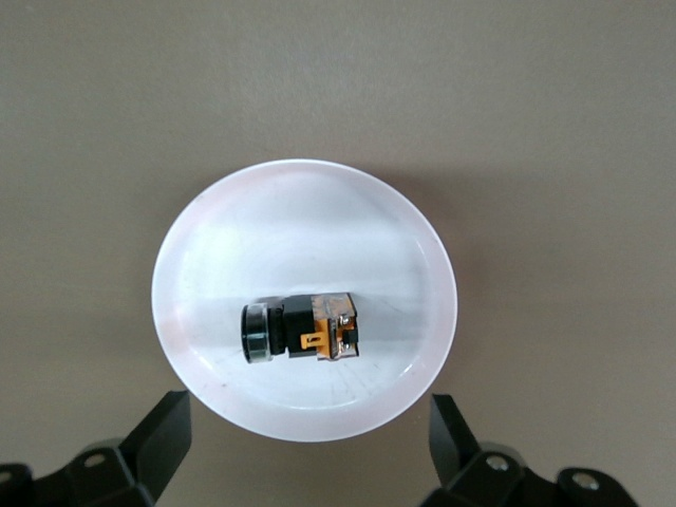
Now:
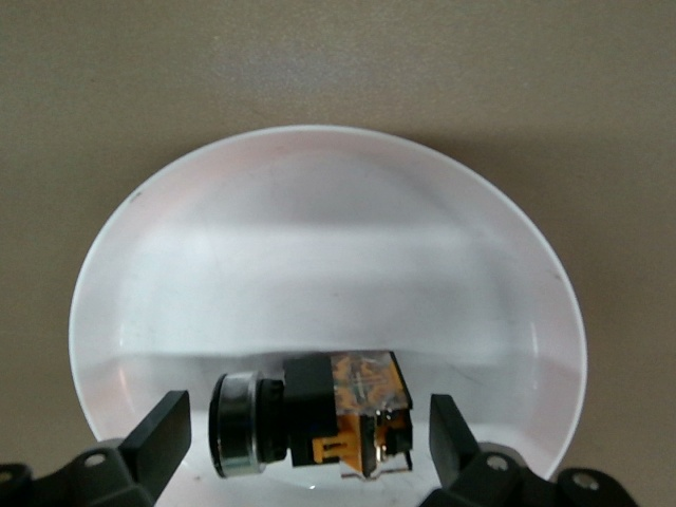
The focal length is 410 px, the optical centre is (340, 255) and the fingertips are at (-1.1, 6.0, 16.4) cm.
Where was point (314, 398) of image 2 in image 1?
[300, 313]
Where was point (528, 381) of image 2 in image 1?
[430, 312]
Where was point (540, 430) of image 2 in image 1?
[437, 338]
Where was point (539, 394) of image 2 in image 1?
[436, 318]
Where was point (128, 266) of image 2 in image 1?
[186, 243]
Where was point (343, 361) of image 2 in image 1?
[318, 298]
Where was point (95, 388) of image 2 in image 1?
[164, 318]
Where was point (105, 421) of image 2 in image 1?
[168, 339]
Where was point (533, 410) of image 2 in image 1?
[434, 327]
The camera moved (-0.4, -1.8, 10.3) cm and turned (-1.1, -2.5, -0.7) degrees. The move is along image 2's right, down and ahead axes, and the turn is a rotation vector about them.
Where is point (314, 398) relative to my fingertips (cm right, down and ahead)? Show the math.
Same point in image 1: (300, 313)
Lens distortion: small
With the camera's turn undone = (300, 313) rotated by (1.1, 2.5, 0.7) degrees = (317, 304)
Disparity in y = 304 - 398 = -94 px
Pixels from centre = 304 - 255 = 49 px
Depth = (focal length × move down - pixels from centre × move ahead) / disparity = (410 × (-1.8) - 49 × 10.3) / (-94) = (-738 - 504.7) / (-94) = -1242.7 / (-94) = 13.2 cm
Right of the camera = (x - centre x) × depth / focal length = (314 - 340) × 13.2 / 410 = -0.8 cm
Down from the camera = (y - centre y) × depth / focal length = (398 - 255) × 13.2 / 410 = 4.6 cm
From the fingertips = (right, down, depth) - fingertips = (-0.8, 4.6, 13.2) - (-1.1, 6.0, 16.4) = (0.3, -1.4, -3.2) cm
Between the fingers? maybe
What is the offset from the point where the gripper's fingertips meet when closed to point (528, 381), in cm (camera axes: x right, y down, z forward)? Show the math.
Same point in image 1: (430, 312)
Lens distortion: small
With the camera's turn undone = (430, 312) rotated by (1.1, 2.5, 0.7) degrees = (448, 306)
Disparity in x = 448 - 528 = -80 px
Pixels from centre = 448 - 340 = 108 px
Depth = (focal length × move right - pixels from centre × move ahead) / disparity = (410 × (-0.4) - 108 × 10.3) / (-80) = (-164 - 1112.4) / (-80) = -1276.4 / (-80) = 16.0 cm
Right of the camera ≈ 7.4 cm
Down from the camera ≈ 5.0 cm
From the fingertips = (right, down, depth) - fingertips = (7.4, 5.0, 16.0) - (-1.1, 6.0, 16.4) = (8.5, -1.0, -0.4) cm
Between the fingers? no
